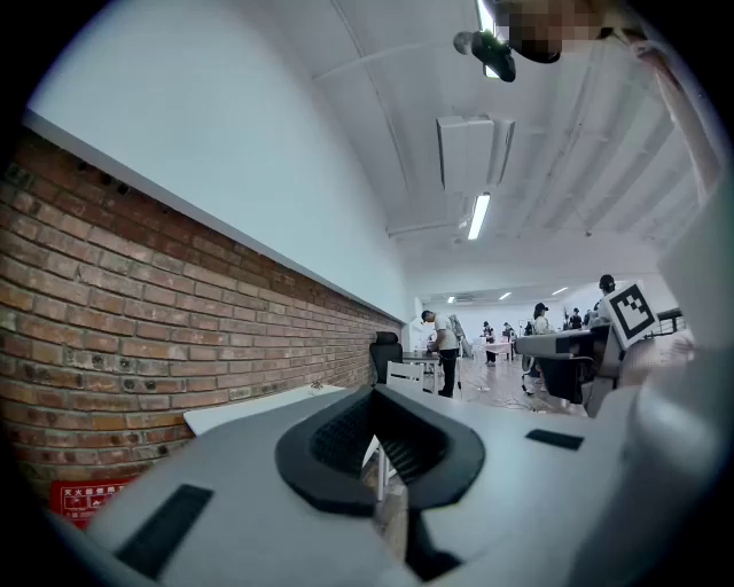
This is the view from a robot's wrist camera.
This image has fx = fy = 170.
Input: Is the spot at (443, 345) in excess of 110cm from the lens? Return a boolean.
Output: True
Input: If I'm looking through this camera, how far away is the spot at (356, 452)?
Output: 8.1cm
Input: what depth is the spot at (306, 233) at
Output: 91.2cm
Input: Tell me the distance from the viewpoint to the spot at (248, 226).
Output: 57.4cm
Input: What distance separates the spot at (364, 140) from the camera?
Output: 156.2cm
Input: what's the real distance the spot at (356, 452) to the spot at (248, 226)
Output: 77.1cm
